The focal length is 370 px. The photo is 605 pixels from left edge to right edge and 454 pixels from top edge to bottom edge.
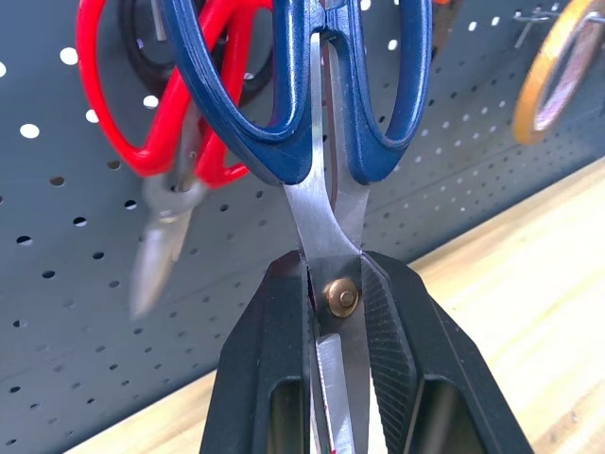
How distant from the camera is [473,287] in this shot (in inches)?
14.52

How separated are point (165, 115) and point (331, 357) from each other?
102 millimetres

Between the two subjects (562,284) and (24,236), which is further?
(562,284)

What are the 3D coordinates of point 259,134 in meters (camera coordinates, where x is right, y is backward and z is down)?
(-0.009, -0.078, -0.020)

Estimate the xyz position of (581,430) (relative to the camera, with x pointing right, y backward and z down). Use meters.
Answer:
(0.208, -0.274, 0.150)

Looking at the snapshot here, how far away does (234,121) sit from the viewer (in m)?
0.075

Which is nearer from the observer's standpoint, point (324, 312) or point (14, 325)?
point (324, 312)

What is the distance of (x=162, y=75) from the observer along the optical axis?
0.504 ft

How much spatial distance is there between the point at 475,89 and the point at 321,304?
267 millimetres

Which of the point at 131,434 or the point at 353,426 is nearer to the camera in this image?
the point at 353,426

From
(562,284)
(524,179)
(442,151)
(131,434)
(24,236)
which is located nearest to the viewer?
(24,236)

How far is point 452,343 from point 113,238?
18.0 cm

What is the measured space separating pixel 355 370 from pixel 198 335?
0.209 meters

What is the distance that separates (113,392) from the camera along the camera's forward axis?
0.270 meters

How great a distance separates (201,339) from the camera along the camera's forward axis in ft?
0.942

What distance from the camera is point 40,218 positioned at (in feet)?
0.556

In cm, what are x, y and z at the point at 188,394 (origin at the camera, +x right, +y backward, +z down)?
(-9.0, -29.5, 13.2)

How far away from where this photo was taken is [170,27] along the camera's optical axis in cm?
6.8

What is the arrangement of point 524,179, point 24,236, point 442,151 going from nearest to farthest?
point 24,236, point 442,151, point 524,179

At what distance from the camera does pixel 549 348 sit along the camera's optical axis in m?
0.322

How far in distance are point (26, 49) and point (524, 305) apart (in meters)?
0.406

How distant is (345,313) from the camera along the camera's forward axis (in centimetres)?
9.7

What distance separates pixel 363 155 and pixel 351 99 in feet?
0.045
